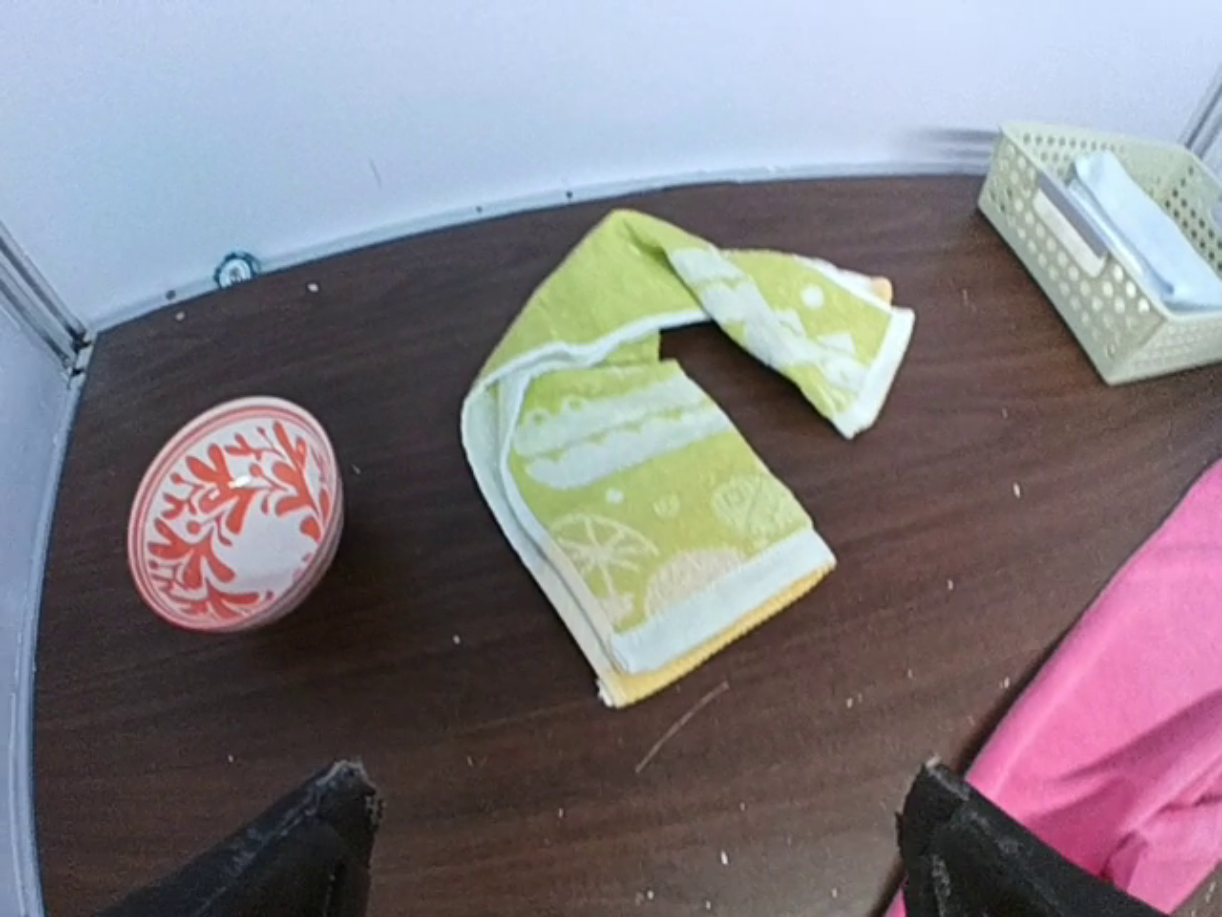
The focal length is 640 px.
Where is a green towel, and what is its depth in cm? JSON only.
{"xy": [655, 530], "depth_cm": 29.9}
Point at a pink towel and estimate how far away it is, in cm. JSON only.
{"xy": [1104, 755], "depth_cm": 24.3}
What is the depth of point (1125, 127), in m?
0.478
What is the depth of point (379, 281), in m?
0.390
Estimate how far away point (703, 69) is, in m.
0.393
